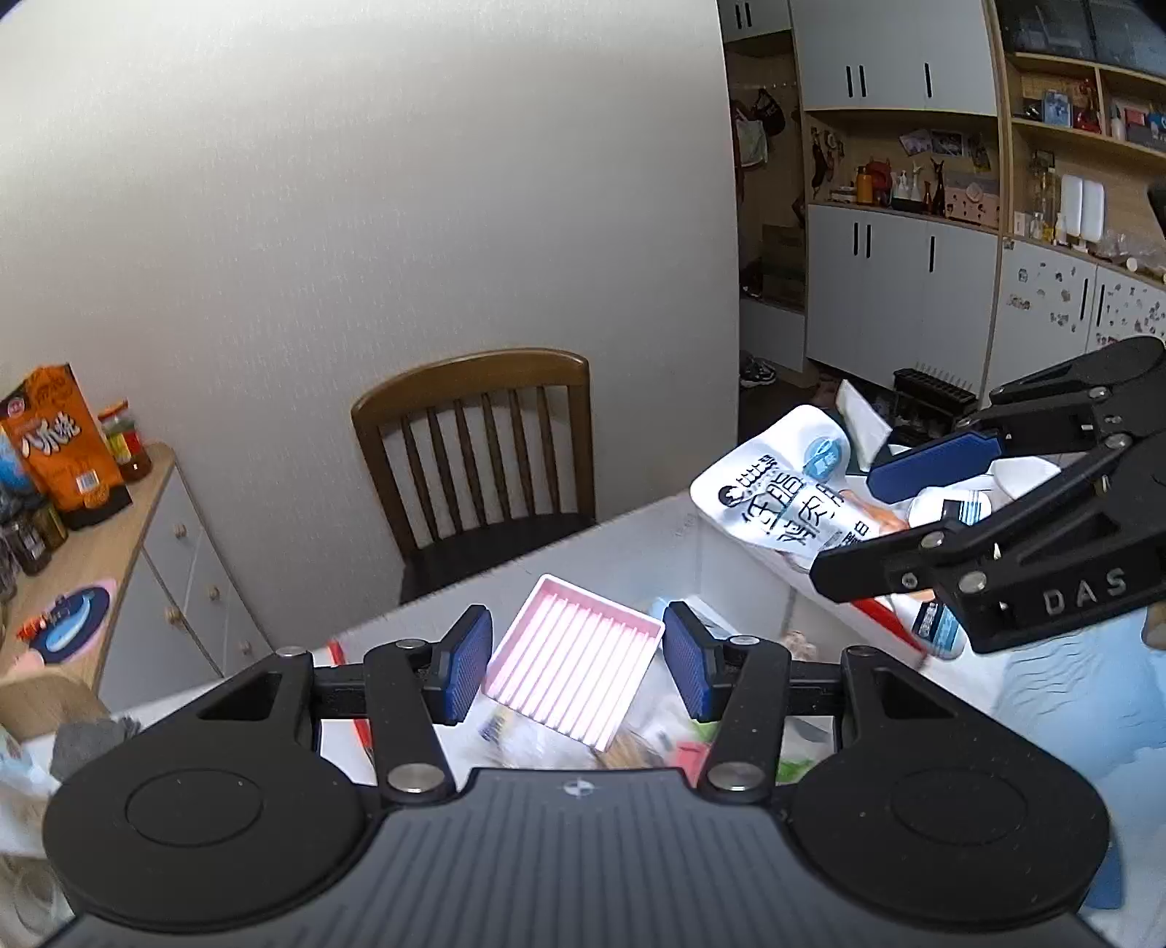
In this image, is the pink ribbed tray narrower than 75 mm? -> Yes
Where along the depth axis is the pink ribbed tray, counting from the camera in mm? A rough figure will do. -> About 151 mm
